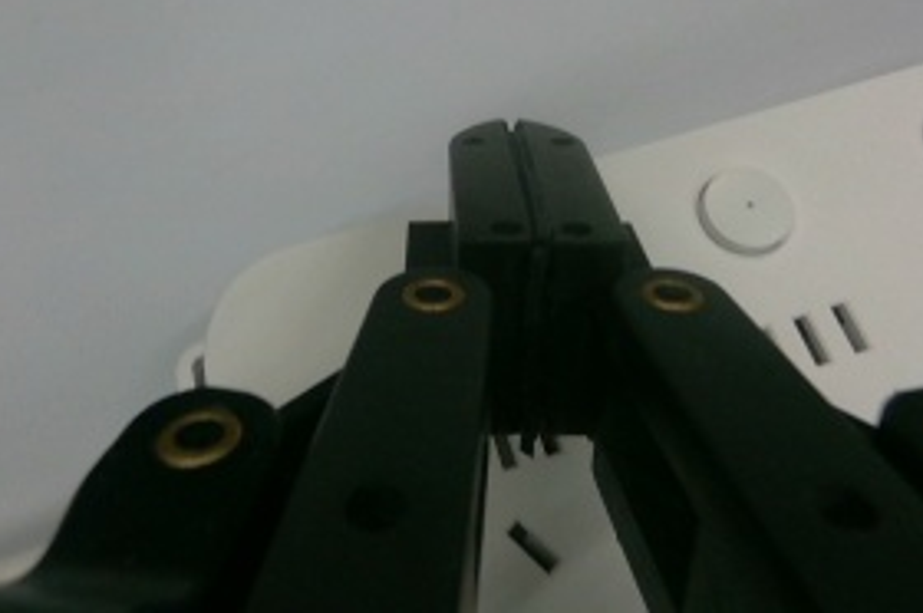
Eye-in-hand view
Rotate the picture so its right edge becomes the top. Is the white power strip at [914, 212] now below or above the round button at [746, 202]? Above.
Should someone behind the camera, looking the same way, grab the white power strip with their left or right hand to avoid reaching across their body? Right.
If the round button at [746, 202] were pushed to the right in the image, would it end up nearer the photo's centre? No.
